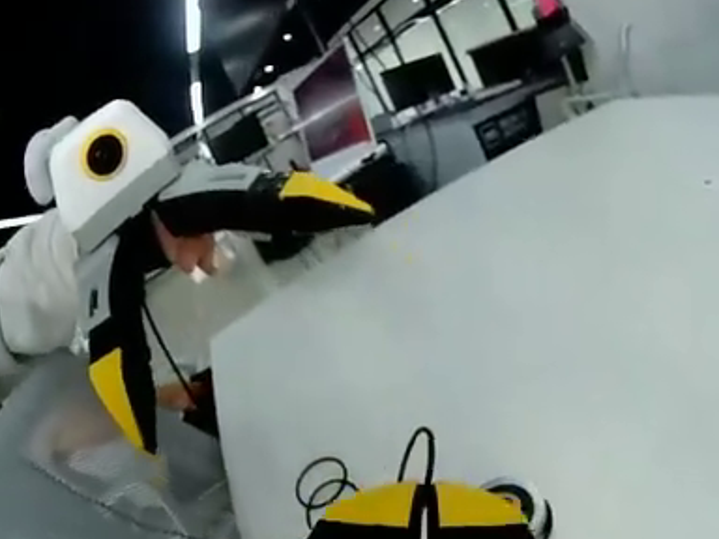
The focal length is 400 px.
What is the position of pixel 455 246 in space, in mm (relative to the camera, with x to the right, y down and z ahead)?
(120, -30, 484)

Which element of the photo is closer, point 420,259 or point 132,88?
point 420,259

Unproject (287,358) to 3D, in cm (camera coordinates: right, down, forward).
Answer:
(-8.3, 9.9, 43.6)

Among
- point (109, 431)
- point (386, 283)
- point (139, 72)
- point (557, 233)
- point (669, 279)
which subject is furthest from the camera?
point (139, 72)

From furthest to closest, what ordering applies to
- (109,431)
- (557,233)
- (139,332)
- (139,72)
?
(139,72) > (557,233) > (109,431) > (139,332)

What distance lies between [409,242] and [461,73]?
3.901 m

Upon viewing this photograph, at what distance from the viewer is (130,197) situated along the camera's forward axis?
194 millimetres

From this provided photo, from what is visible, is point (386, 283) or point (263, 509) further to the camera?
point (386, 283)

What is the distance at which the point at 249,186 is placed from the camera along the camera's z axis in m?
0.202

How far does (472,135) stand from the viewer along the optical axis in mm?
2035

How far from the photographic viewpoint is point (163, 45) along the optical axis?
308.1 centimetres

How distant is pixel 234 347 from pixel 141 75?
416.4 centimetres

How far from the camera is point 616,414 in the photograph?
0.179 metres

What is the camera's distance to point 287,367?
41.6 cm

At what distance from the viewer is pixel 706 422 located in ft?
0.451

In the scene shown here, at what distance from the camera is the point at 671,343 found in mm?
195

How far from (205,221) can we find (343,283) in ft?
1.122

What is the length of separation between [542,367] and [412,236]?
1.173 feet

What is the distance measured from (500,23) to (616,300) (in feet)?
12.015

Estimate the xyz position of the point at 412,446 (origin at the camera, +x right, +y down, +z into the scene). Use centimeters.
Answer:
(3.2, 11.6, 23.9)

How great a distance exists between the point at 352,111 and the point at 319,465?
0.672 metres

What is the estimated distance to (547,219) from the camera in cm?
42.9

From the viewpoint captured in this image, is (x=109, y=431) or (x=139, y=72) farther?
(x=139, y=72)
